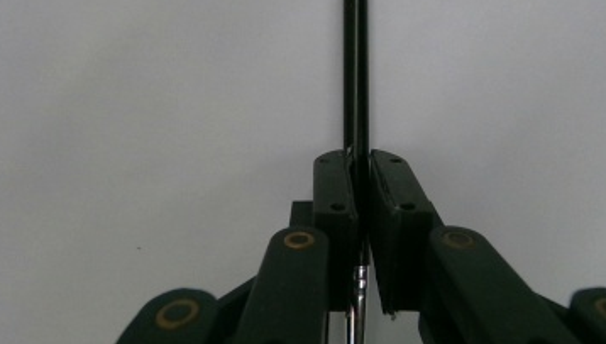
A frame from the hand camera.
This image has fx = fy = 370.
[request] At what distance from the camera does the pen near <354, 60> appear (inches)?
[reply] 4
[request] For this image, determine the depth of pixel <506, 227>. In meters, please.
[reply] 0.11
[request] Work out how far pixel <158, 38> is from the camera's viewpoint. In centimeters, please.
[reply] 12
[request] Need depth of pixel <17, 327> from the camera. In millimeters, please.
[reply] 118
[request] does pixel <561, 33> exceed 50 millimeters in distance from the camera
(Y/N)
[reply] Y
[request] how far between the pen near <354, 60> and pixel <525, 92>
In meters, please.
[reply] 0.05
